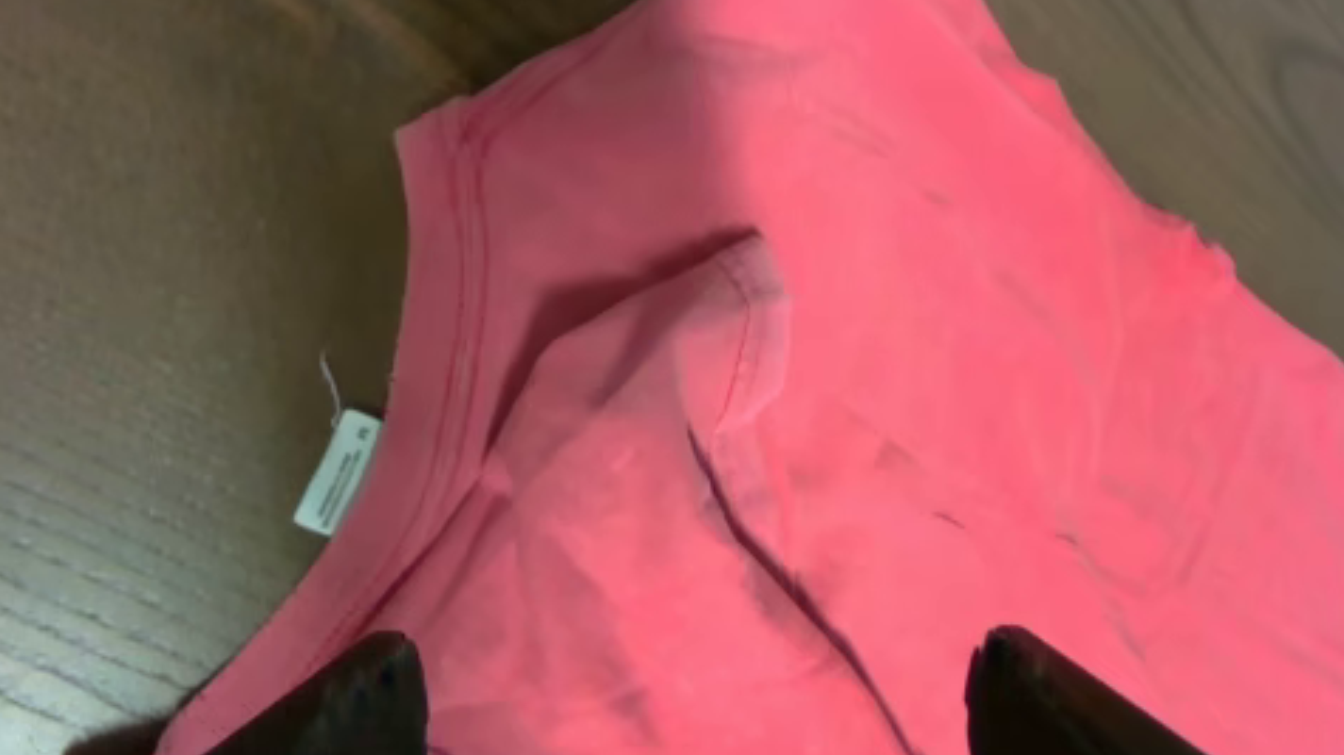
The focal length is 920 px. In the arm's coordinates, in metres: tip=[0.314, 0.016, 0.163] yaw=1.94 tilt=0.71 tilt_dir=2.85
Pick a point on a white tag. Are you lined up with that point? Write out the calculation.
White tag: pixel (318, 516)
Where the gripper would land if lowered vertically: (393, 521)
Error right in the image ~ -0.019 m
Error up in the image ~ 0.002 m
Image right, in the arm's axes = (cos(yaw), sin(yaw)) = (cos(1.94), sin(1.94)) = (-0.361, 0.933)
Image up, in the arm's axes = (-sin(yaw), cos(yaw)) = (-0.933, -0.361)
Move = error right * image right + error up * image up = -0.019 * (-0.361, 0.933) + 0.002 * (-0.933, -0.361) = (0.005, -0.018) m
New position = tip + move = (0.314, 0.016) + (0.005, -0.018) = (0.319, -0.002) m
Distance to move = sqrt(0.005**2 + (-0.018)**2) = 0.019 m
Lined up (within 0.02 m)? 0.019 < 0.02, so yes
